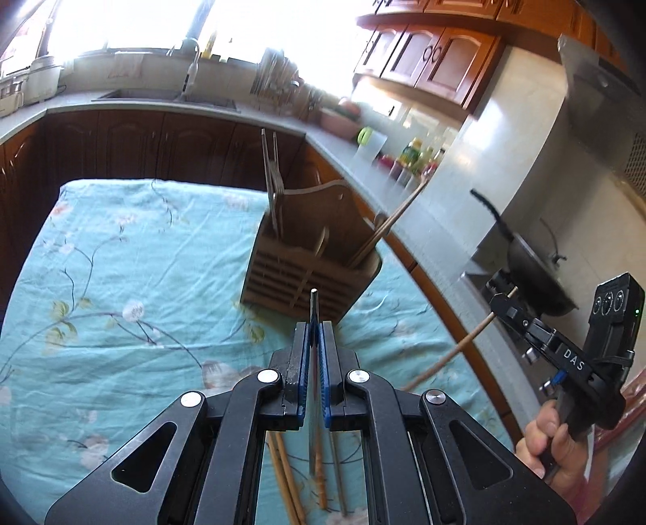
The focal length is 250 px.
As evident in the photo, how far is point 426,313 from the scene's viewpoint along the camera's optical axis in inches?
19.26

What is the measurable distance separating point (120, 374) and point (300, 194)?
11.86 inches

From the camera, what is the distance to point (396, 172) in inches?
42.86

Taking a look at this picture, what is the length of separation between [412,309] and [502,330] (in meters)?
0.267

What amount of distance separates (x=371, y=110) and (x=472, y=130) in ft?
3.419

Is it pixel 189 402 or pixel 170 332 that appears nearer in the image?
pixel 189 402

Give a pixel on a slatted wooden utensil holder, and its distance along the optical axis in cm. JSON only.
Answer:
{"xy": [307, 267], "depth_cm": 29.0}

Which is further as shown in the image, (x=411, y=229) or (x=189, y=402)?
(x=411, y=229)

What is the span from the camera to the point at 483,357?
415 mm

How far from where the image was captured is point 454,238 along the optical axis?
813 mm

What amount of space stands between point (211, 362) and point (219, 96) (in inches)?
63.54

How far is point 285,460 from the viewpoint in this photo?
0.198m

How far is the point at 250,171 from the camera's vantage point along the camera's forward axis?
1.223m

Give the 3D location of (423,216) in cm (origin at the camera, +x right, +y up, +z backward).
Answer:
(41.3, 18.0, -84.1)

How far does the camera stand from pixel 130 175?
0.953 metres

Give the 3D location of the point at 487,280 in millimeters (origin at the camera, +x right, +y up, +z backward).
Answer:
(556, -46, -641)

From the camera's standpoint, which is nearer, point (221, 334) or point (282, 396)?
point (282, 396)

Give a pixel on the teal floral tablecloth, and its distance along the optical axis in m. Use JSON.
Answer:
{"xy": [121, 283], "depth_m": 0.265}

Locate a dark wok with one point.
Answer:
[533, 271]

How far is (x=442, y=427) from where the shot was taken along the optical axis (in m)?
0.056

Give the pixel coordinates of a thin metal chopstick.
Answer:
(313,306)
